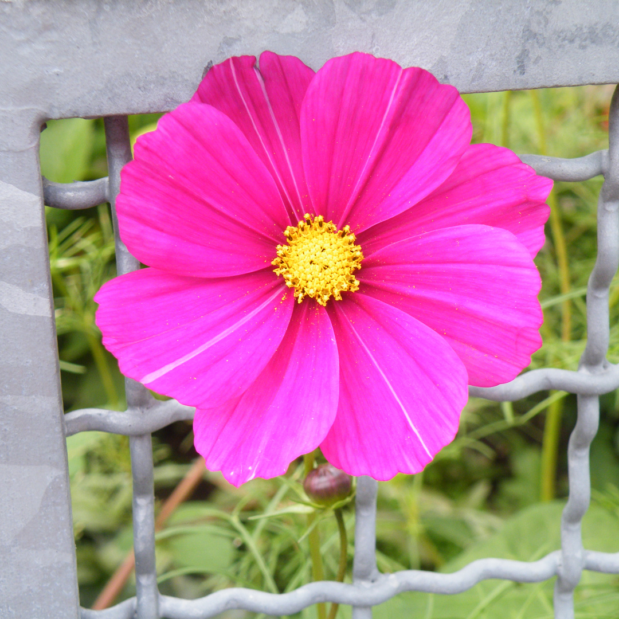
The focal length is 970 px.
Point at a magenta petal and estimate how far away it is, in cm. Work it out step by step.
Pixel: (193, 331)
Edges: (101, 329), (283, 333)
Span in pixels = √((283 − 101)² + (333 − 329)²) = 182 px
Real span ≈ 3.1 cm
Distance = focal length × real span ÷ span in pixels = 970 × 3.1 ÷ 182 = 16.5 cm
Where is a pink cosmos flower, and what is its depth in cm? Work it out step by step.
Pixel: (323, 263)
Edges: (99, 293), (541, 240)
Span in pixels = √((541 − 99)² + (293 − 240)²) = 445 px
Real span ≈ 7.7 cm
Distance = focal length × real span ÷ span in pixels = 970 × 7.7 ÷ 445 = 16.8 cm
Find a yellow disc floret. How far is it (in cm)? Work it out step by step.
Pixel: (318, 259)
Edges: (285, 231), (356, 290)
Span in pixels = √((356 − 285)² + (290 − 231)²) = 92 px
Real span ≈ 1.6 cm
Distance = focal length × real span ÷ span in pixels = 970 × 1.6 ÷ 92 = 16.9 cm
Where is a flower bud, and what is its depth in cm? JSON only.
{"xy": [328, 485], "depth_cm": 18.8}
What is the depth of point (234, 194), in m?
0.165
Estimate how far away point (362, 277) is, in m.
0.173
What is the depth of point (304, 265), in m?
0.169
